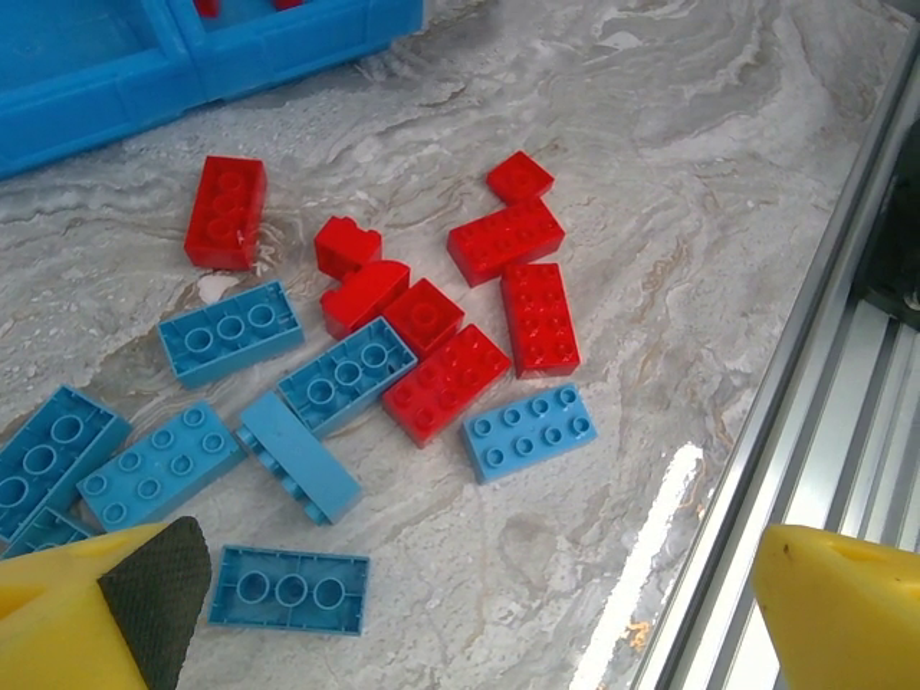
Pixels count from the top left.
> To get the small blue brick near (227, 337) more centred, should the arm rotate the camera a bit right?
no
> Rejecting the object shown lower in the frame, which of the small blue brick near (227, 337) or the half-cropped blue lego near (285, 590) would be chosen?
the small blue brick
